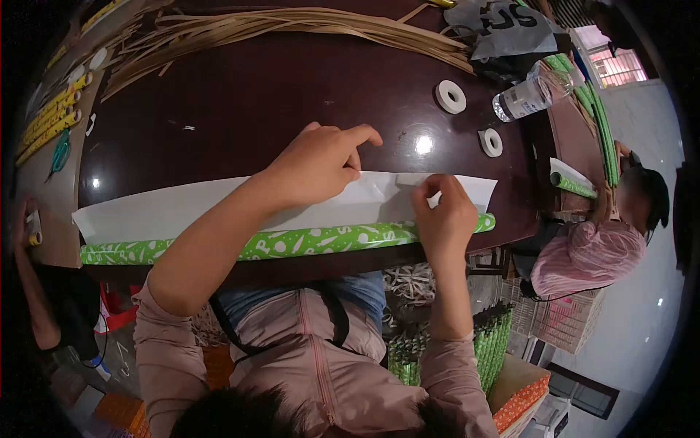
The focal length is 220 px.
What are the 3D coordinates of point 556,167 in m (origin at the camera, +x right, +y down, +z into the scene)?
(0.415, -0.104, 0.295)

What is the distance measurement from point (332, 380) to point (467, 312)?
0.221 m

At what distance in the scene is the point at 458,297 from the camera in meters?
0.270

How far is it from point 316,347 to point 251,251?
15.0 centimetres

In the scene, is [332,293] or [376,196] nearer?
[376,196]

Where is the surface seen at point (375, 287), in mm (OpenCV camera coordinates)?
(60, 156, 501)

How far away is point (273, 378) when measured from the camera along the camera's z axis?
0.634ft

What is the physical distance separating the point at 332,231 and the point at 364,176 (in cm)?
8.1

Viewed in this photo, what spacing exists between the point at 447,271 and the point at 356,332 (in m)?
0.193

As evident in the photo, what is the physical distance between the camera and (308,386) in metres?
0.198

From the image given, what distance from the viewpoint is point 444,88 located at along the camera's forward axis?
1.014ft

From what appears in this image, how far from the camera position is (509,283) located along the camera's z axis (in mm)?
1267

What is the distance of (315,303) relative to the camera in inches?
14.10

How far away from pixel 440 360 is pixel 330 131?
0.357 metres

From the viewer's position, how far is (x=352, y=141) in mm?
207

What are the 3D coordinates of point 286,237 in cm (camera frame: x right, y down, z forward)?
(-7.0, 2.0, 24.1)

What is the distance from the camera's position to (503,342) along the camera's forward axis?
2.421 ft

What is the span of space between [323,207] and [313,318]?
18.5 centimetres

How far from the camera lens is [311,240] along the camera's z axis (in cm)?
24.5
